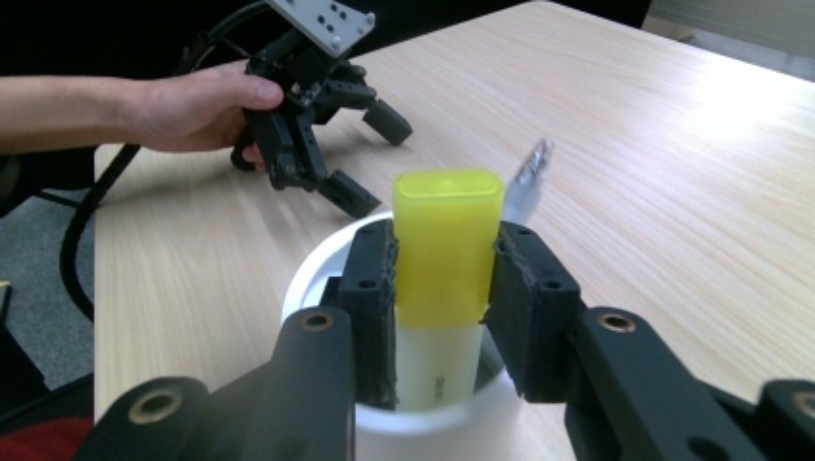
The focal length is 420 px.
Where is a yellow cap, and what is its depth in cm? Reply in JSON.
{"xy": [448, 200], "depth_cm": 9.1}
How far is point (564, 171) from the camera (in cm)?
32.4
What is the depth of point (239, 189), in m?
0.35
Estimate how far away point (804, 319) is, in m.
0.22
